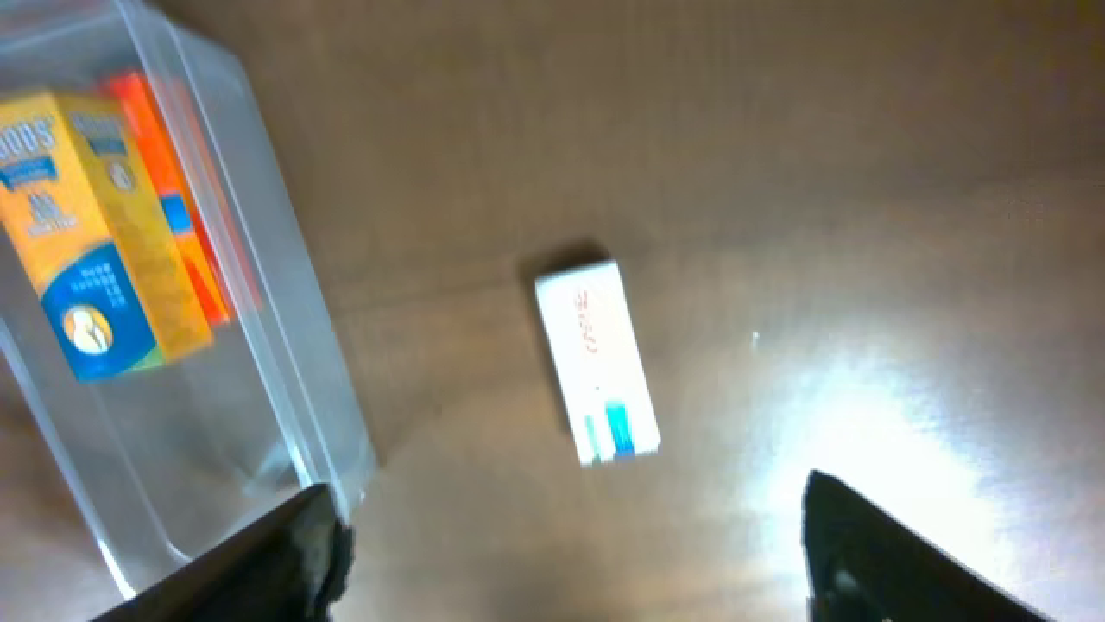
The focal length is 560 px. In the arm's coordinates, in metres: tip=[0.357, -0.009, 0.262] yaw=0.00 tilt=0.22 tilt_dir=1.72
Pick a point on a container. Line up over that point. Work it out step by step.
Container: pixel (194, 439)
Going straight down, the gripper lands at: (564, 280)
Offset right in the image ≈ -0.263 m
Offset up in the image ≈ -0.120 m
Image right, in the arm's axes = (cos(yaw), sin(yaw)) = (cos(0.00), sin(0.00)) = (1.000, 0.000)
Image up, in the arm's axes = (-sin(yaw), cos(yaw)) = (0.000, 1.000)
Move = offset right · image right + offset up · image up = -0.263 · (1.000, 0.000) + (-0.120) · (0.000, 1.000) = (-0.263, -0.120) m
Target = tip + move = (0.357, -0.009) + (-0.263, -0.120) = (0.094, -0.129) m
Distance to move = √((-0.263)² + (-0.120)²) = 0.289 m
Lined up to begin with (within 0.02 m)? 0.289 ≥ 0.02, so no
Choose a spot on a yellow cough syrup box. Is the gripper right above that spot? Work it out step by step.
Yellow cough syrup box: pixel (87, 225)
Going straight down, the gripper lands at: (564, 280)
Offset right in the image ≈ -0.242 m
Offset up in the image ≈ 0.037 m
Image right, in the arm's axes = (cos(yaw), sin(yaw)) = (cos(0.00), sin(0.00)) = (1.000, 0.000)
Image up, in the arm's axes = (-sin(yaw), cos(yaw)) = (0.000, 1.000)
Move = offset right · image right + offset up · image up = -0.242 · (1.000, 0.000) + 0.037 · (0.000, 1.000) = (-0.242, 0.037) m
Target = tip + move = (0.357, -0.009) + (-0.242, 0.037) = (0.115, 0.028) m
Distance to move = √((-0.242)² + 0.037²) = 0.245 m
Lined up (within 0.02 m)? 0.245 ≥ 0.02, so no
